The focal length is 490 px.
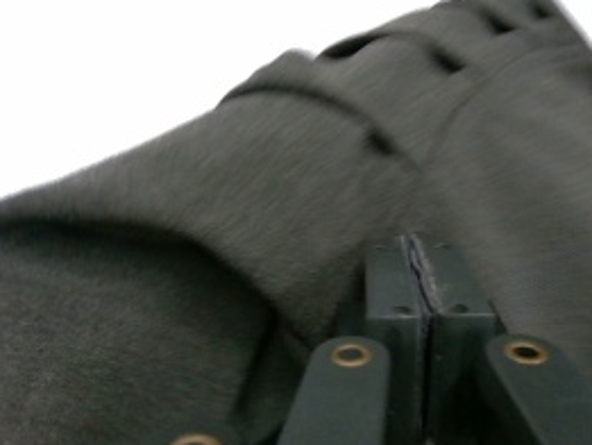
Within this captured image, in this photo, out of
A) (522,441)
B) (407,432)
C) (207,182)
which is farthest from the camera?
(207,182)

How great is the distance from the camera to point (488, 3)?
0.219 m

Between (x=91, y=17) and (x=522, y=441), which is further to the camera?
(x=91, y=17)

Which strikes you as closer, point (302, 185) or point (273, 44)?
point (302, 185)

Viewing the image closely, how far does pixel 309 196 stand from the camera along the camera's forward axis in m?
0.126

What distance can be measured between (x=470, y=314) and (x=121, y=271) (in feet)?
0.228

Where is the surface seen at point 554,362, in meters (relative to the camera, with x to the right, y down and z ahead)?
(0.036, 0.020, 0.064)

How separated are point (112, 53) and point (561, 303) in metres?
0.189

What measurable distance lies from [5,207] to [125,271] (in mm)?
24

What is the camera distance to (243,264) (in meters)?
0.099

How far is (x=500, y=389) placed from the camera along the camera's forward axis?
0.062m

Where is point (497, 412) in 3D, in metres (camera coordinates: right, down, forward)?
(0.027, 0.025, 0.062)

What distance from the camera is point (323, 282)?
110 mm

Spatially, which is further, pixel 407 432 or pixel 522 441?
pixel 407 432

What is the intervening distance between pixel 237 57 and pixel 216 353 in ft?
0.504

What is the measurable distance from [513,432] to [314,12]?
228 millimetres

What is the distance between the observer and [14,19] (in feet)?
0.641

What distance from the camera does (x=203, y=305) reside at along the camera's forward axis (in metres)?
0.106

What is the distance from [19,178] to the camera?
0.565 ft

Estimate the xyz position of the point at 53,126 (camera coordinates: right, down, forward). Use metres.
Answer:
(-0.082, -0.033, 0.183)

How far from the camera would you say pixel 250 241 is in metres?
0.104

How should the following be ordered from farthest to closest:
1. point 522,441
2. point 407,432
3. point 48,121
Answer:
1. point 48,121
2. point 407,432
3. point 522,441
